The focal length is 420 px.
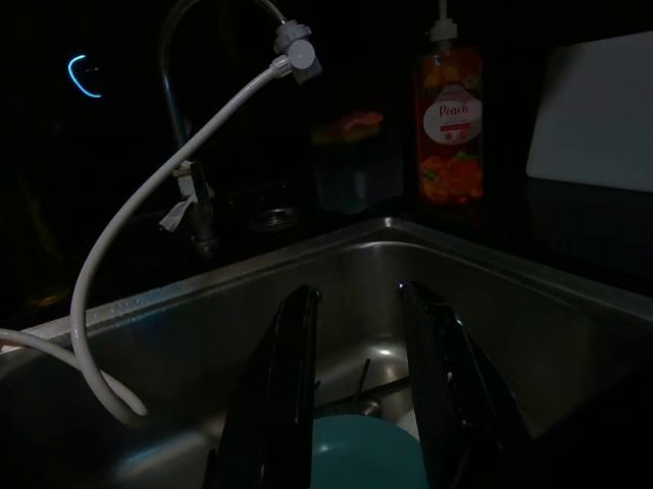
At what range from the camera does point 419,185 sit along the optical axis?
59.3 cm

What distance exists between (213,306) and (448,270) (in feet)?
0.98

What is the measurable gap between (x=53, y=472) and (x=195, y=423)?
15.8 centimetres

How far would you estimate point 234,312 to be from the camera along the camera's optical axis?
1.743 feet

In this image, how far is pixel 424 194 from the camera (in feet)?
1.93

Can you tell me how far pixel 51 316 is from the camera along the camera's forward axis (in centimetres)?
46.2

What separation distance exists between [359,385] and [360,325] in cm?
11.4

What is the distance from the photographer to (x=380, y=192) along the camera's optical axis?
2.084 ft

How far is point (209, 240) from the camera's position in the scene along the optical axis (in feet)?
1.83

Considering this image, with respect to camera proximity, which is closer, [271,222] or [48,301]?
[48,301]

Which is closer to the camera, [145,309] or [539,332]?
[539,332]

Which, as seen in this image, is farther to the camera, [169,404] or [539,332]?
[169,404]

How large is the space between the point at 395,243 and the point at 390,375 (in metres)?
0.19

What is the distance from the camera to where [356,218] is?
0.62 metres

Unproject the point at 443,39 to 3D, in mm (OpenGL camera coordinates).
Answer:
(146, 259, -526)

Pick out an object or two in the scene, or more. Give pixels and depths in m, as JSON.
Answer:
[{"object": "tap", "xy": [189, 209], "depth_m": 0.520}, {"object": "teal plate", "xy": [359, 462], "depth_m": 0.438}]

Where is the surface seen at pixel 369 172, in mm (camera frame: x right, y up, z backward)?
(60, 102, -609)

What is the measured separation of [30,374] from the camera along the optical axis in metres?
0.42
